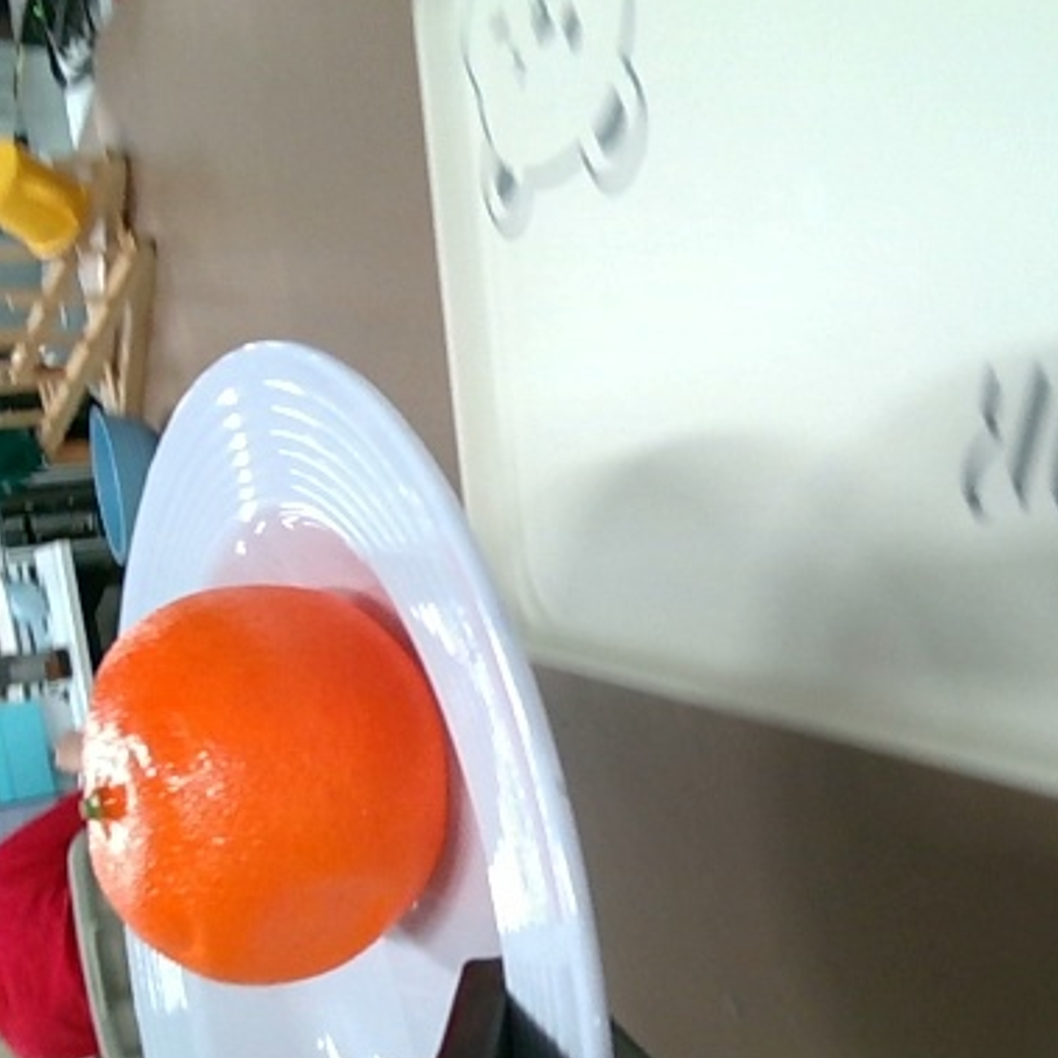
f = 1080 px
Question: Looking at the picture, what's the actual width of the orange at pixel (x=263, y=746)? [centimeters]
Answer: About 6.3 centimetres.

